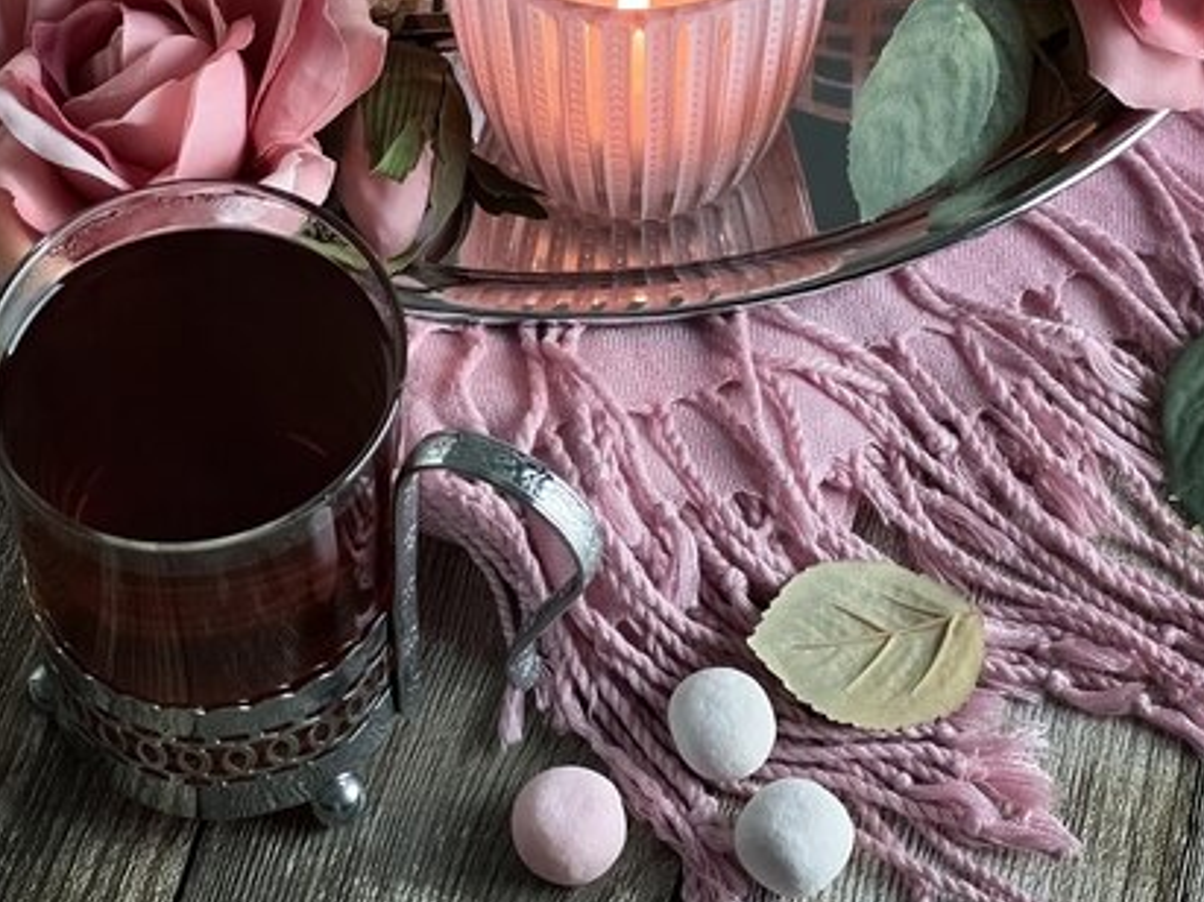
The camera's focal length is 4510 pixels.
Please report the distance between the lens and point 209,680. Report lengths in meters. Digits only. 0.767
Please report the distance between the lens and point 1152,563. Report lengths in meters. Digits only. 0.822
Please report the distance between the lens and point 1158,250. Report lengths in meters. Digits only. 0.861
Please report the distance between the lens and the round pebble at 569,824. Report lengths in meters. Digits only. 0.783
